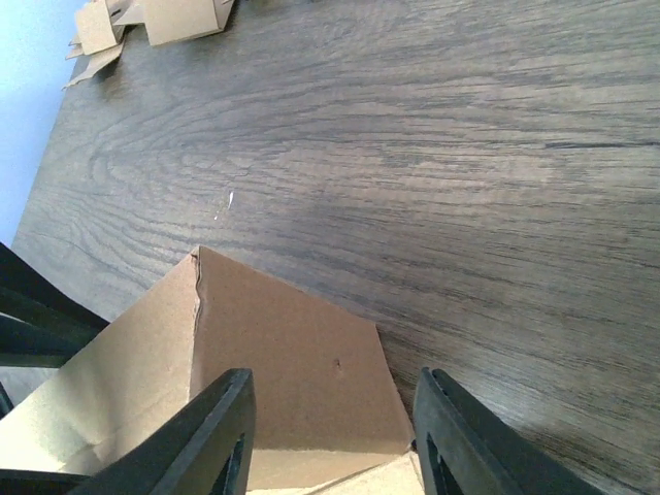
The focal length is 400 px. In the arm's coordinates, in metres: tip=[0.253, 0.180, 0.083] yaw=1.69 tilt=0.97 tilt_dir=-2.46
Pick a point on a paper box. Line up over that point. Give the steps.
Paper box: at (333, 422)
Going straight down, the gripper lands at: (454, 392)
Error right in the image ~ -0.019 m
Error up in the image ~ -0.009 m
Image right, in the arm's axes = (cos(yaw), sin(yaw)) = (cos(1.69), sin(1.69)) = (-0.119, 0.993)
Image up, in the arm's axes = (-sin(yaw), cos(yaw)) = (-0.993, -0.119)
Move = error right * image right + error up * image up = -0.019 * (-0.119, 0.993) + (-0.009) * (-0.993, -0.119) = (0.011, -0.018) m
Target = tip + move = (0.253, 0.180) + (0.011, -0.018) = (0.264, 0.162) m
Distance to move = sqrt(0.011**2 + (-0.018)**2) = 0.021 m
Lined up to begin with (within 0.02 m)? 0.021 >= 0.02, so no
